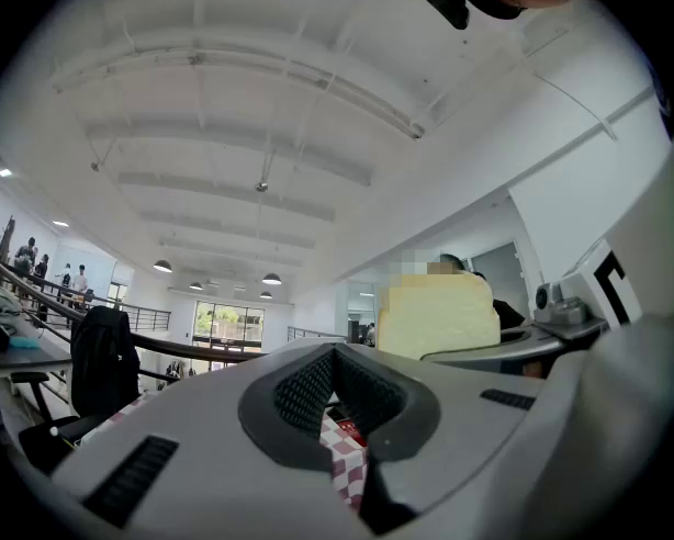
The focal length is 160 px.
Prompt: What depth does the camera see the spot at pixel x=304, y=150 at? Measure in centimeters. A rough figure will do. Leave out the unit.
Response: 224

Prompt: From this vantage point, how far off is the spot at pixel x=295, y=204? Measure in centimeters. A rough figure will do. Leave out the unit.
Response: 361

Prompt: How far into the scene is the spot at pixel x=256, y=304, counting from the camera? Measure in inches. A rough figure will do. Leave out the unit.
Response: 283

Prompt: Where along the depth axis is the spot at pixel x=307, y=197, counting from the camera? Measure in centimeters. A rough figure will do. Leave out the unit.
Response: 341

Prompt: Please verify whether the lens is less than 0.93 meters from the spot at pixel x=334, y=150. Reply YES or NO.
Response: NO

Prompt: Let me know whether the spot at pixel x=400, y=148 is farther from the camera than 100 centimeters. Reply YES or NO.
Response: YES

